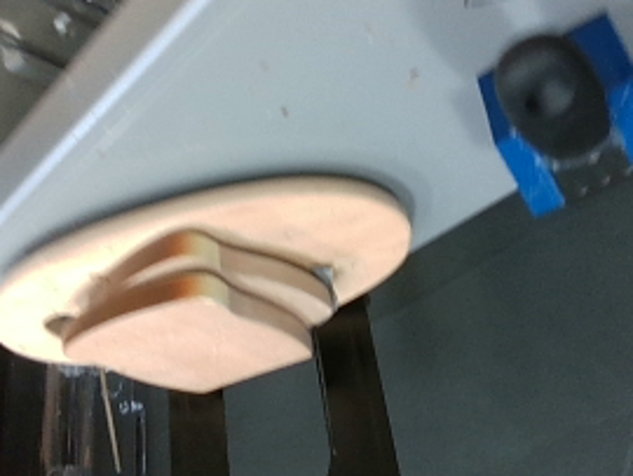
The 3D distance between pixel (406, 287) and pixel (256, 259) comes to 272 mm.
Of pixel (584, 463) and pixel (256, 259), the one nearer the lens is pixel (256, 259).
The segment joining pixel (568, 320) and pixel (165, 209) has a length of 290 mm.
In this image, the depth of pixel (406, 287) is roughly 570 mm.
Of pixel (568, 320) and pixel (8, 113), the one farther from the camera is pixel (568, 320).
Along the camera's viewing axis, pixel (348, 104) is 274 mm out.
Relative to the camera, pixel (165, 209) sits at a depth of 296 mm.
